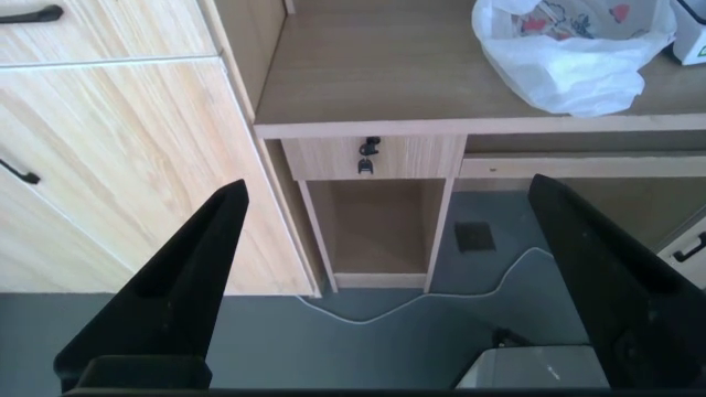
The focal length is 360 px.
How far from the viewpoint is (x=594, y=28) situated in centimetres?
58.4

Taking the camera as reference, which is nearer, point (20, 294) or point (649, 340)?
point (649, 340)

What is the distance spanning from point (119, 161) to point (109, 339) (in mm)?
630

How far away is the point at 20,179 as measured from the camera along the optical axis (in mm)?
648

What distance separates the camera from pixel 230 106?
1.652 ft

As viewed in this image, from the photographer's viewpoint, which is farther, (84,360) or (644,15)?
(644,15)

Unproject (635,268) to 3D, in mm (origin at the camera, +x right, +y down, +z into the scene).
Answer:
(70, 15, 88)

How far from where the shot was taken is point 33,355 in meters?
1.048

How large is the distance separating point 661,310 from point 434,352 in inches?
39.15

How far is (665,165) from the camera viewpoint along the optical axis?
0.584m

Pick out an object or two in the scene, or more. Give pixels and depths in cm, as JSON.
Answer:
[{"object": "open cubby", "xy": [375, 225], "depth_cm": 107.8}]

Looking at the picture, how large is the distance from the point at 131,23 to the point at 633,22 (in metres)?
0.707

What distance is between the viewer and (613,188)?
92.4 cm

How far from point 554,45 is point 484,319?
2.582 ft

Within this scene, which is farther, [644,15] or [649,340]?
[644,15]

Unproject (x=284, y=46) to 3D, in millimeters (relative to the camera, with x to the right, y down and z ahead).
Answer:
(-117, -287, 651)

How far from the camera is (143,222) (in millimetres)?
743

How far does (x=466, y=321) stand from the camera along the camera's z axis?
102.4 cm
